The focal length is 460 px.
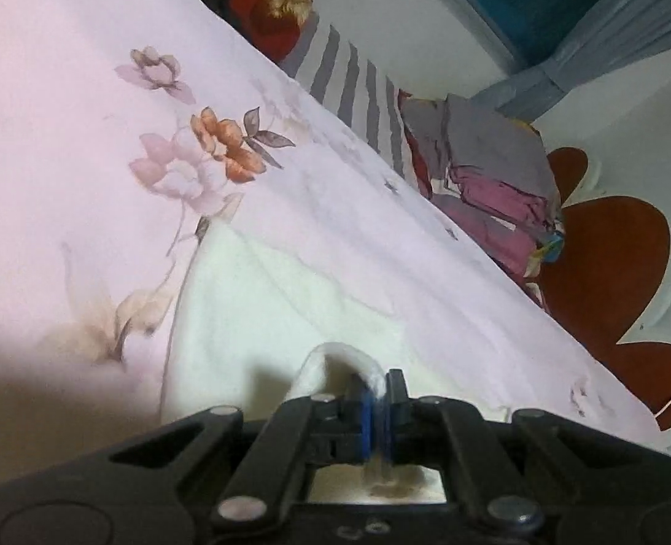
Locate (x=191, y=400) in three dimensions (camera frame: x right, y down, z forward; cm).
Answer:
(-5.8, 5.1, 17.1)

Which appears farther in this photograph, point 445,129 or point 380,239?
point 445,129

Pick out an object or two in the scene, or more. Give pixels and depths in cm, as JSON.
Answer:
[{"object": "small cream-white cloth", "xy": [279, 320], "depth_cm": 23.1}, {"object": "pale pink bedsheet", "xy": [52, 111], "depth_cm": 17.7}, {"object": "grey-striped fabric", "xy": [353, 92], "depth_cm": 133.2}]

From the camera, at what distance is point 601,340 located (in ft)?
4.248

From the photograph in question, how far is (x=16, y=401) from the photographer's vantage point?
0.396ft

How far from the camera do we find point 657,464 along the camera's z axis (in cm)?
6.0

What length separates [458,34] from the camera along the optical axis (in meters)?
1.622

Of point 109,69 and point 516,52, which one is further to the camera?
point 516,52

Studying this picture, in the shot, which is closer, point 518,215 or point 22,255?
point 22,255

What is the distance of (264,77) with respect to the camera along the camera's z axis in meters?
0.348

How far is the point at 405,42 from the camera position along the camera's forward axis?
1.655 m

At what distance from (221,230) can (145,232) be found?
46 millimetres

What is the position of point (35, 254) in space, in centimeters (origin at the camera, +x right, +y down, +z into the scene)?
(-11.6, -0.7, 14.8)

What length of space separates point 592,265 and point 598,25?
996 millimetres

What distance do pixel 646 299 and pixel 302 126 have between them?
136.9 cm

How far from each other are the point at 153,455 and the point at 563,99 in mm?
2110

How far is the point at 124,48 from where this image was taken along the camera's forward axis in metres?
0.231

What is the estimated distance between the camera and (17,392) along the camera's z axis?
0.122 meters
